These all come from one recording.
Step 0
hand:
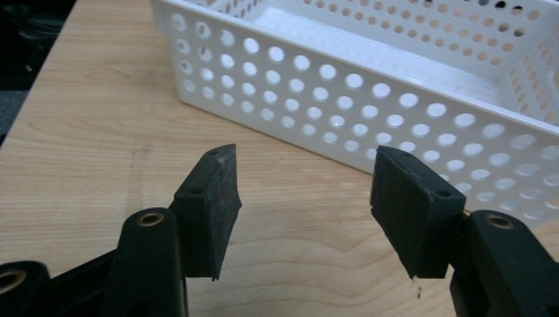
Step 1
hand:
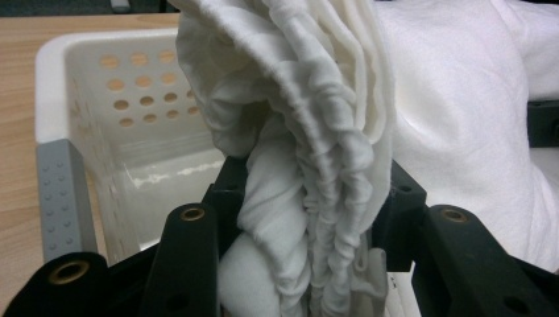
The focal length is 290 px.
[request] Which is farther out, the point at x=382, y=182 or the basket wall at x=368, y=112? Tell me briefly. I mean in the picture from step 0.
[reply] Farther: the basket wall at x=368, y=112
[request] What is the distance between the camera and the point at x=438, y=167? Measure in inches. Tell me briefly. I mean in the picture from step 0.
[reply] About 6.9 inches from the camera.
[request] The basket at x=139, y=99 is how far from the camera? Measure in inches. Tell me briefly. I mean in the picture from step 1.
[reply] The basket at x=139, y=99 sits about 7.1 inches away.
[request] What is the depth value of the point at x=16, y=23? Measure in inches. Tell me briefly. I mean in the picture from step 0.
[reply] Looks like 53.1 inches.
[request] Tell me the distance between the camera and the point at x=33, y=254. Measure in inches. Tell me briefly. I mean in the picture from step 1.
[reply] Its depth is about 6.1 inches.
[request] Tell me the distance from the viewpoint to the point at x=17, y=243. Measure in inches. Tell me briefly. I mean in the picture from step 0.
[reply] About 5.7 inches.
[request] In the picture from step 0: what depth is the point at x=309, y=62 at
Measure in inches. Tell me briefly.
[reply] Roughly 6.3 inches from the viewpoint.
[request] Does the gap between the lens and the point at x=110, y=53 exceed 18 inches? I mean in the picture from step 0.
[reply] No.
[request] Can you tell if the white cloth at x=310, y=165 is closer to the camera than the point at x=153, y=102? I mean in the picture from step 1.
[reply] Yes.
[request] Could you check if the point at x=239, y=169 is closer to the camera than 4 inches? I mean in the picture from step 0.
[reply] No.
